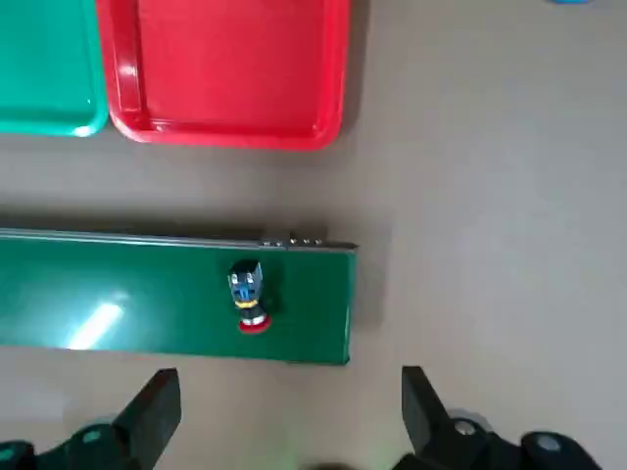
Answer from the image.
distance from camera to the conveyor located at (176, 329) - 47.9 centimetres
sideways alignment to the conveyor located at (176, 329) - left by 16.7 centimetres
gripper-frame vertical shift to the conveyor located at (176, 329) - down by 10.0 centimetres
